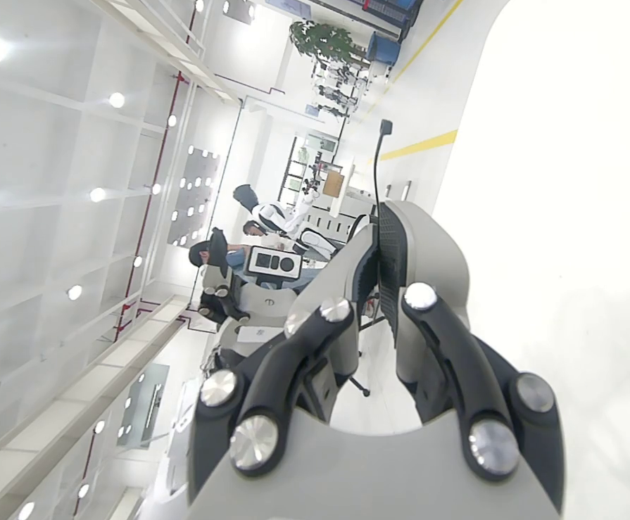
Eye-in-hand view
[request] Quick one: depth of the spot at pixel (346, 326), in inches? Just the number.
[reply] 3.4
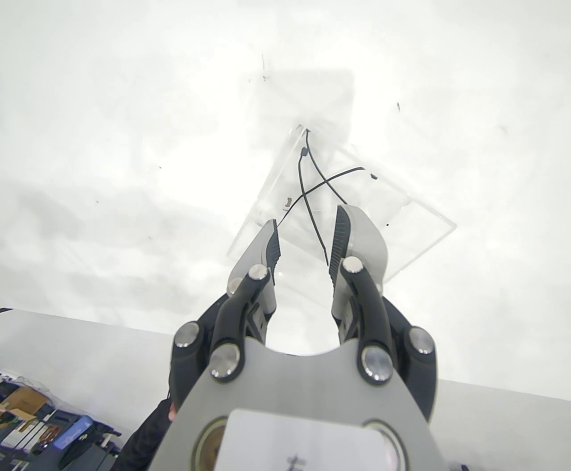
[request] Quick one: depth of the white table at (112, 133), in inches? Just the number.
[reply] 5.6
